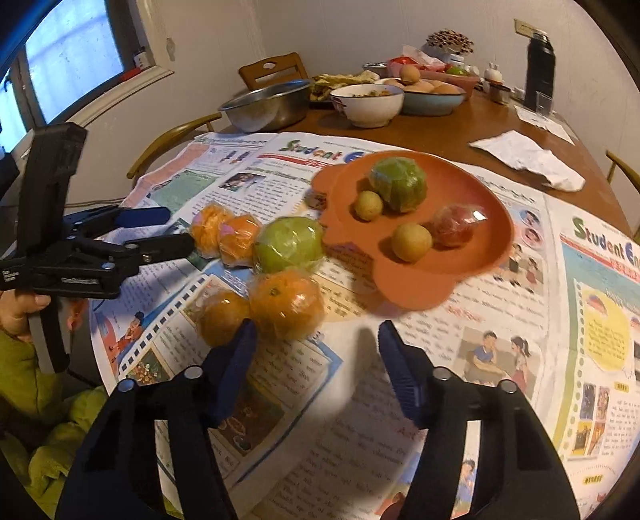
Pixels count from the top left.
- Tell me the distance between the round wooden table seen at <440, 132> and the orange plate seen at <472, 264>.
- 26.7 centimeters
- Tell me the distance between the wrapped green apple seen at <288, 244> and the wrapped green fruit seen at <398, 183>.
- 9.3 centimeters
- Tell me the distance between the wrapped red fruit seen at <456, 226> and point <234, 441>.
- 18.8 centimeters
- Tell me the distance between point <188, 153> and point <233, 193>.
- 28.4 centimeters
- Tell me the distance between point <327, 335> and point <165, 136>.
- 108.9 centimeters
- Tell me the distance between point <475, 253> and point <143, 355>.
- 26.2 centimeters
